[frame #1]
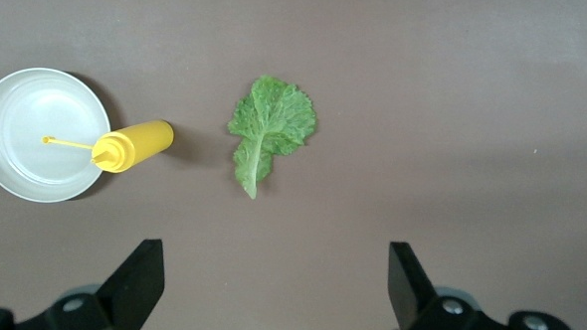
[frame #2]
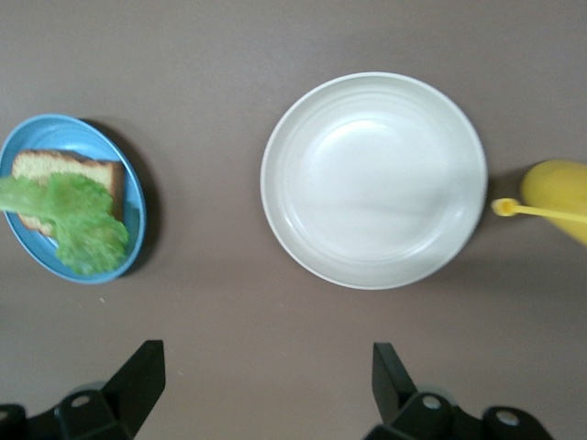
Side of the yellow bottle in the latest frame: right.
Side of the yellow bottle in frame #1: left.
